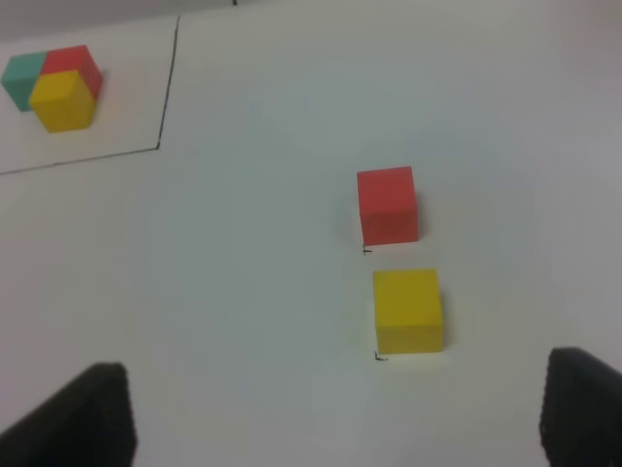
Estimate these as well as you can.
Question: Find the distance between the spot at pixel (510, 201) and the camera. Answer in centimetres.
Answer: 43.5 cm

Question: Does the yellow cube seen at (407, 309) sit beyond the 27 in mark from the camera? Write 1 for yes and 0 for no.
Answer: 0

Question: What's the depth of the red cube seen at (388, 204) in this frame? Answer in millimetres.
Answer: 407 mm

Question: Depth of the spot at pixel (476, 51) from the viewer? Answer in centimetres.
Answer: 55.4 cm

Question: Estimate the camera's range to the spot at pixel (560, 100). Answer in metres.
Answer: 0.492 m

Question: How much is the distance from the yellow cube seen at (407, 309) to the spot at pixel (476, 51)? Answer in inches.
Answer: 12.2 in

